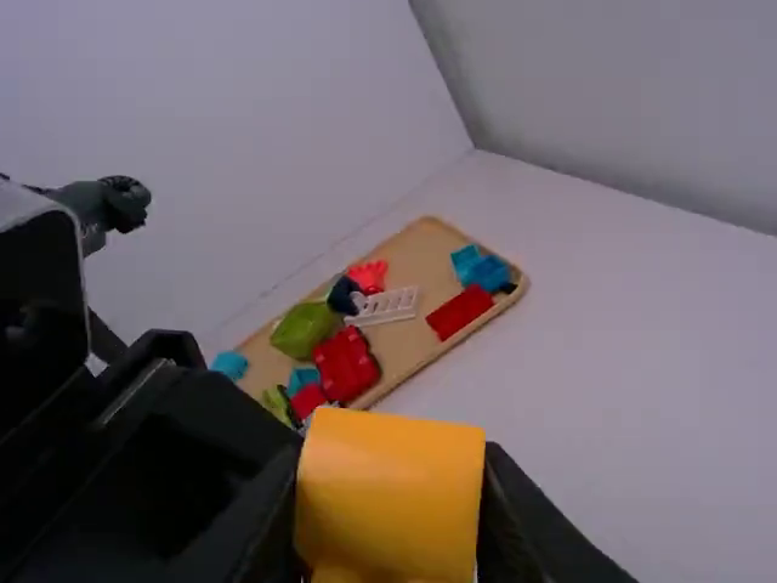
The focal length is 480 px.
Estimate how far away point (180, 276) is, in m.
0.747
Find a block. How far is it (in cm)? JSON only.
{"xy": [389, 492], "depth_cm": 7.9}
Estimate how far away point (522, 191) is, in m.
0.631
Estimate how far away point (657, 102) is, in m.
0.439
